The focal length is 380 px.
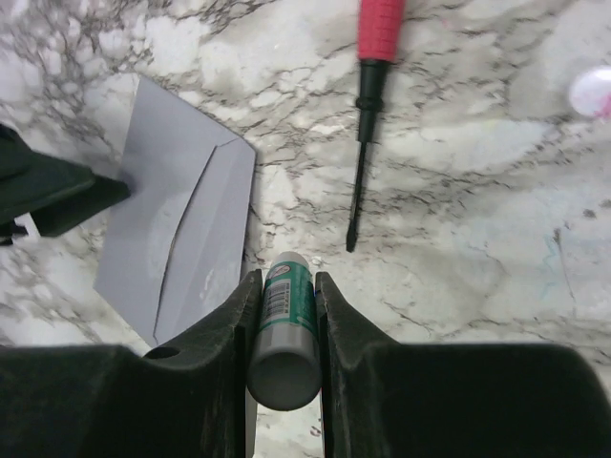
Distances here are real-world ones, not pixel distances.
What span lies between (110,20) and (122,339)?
29.1 cm

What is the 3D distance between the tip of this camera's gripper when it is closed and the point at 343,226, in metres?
0.090

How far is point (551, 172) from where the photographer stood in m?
0.174

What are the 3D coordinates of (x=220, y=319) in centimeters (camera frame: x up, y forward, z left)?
(-2.3, 9.6, 2.3)

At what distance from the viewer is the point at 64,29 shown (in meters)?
0.331

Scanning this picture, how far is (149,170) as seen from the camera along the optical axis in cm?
30.7

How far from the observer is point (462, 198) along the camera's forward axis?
0.641 feet

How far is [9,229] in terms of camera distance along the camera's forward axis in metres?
0.270

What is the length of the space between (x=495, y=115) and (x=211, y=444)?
7.24 inches

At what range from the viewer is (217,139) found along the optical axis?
266 millimetres

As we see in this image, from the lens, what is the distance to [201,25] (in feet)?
0.845

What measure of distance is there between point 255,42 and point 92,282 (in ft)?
0.970

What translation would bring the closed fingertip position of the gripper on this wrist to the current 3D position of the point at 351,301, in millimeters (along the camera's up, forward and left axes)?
(-25, 89, -33)

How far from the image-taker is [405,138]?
0.671 feet

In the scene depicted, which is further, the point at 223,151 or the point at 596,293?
the point at 223,151

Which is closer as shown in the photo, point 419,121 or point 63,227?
point 419,121

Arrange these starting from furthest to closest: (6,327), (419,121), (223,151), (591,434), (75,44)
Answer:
(6,327) > (75,44) > (223,151) > (419,121) > (591,434)

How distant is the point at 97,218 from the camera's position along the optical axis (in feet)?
1.174

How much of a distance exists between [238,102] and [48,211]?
0.181 meters

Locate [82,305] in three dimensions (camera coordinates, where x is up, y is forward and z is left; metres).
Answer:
(-0.080, 0.402, 0.245)

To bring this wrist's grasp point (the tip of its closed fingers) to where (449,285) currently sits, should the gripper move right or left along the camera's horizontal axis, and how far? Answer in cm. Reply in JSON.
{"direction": "right", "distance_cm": 8.4}

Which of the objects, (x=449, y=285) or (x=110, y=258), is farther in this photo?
(x=110, y=258)

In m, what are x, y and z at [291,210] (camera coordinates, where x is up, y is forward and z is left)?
(0.014, 0.248, 0.011)

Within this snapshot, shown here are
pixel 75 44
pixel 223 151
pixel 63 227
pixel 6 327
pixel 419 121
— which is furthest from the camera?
pixel 6 327

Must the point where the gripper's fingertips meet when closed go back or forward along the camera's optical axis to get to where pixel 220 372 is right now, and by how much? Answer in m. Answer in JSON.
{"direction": "back", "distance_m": 0.077}

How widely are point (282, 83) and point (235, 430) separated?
0.670ft

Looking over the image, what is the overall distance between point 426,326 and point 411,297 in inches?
0.75
